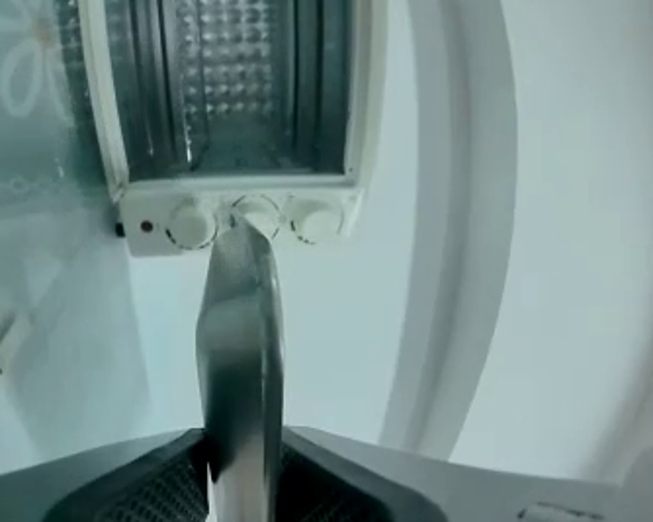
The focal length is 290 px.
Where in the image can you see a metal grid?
[229, 47]

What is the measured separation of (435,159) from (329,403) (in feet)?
2.310

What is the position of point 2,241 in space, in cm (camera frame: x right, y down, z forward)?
(-19.5, -1.6, 11.2)

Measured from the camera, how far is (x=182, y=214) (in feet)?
0.783

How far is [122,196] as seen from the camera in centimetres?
22.1

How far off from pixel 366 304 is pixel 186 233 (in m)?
0.583

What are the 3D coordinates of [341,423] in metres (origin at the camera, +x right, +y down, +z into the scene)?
(0.062, 0.477, 0.824)

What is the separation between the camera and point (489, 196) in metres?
0.693

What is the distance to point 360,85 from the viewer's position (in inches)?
9.61

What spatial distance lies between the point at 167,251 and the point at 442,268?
29.29 inches

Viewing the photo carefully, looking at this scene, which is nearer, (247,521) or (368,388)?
(247,521)

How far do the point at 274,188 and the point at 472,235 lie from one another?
2.105 feet

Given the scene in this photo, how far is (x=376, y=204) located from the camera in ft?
2.361

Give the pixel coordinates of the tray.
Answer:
(243, 360)

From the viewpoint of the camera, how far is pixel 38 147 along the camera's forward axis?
0.471 feet

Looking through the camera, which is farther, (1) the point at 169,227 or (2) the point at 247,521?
(1) the point at 169,227

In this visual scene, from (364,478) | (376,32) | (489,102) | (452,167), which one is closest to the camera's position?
(364,478)

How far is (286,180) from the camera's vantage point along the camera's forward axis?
10.54 inches

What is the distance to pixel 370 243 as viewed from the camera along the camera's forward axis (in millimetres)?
734
